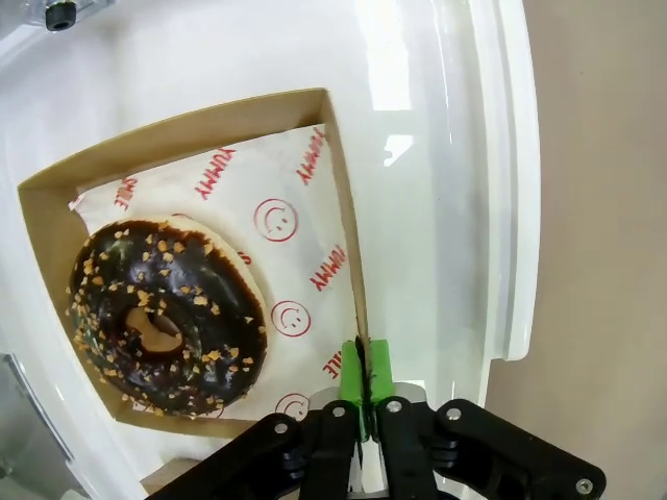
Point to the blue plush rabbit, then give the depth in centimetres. I can't find the blue plush rabbit in this picture.
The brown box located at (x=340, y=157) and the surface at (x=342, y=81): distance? 2.8 centimeters.
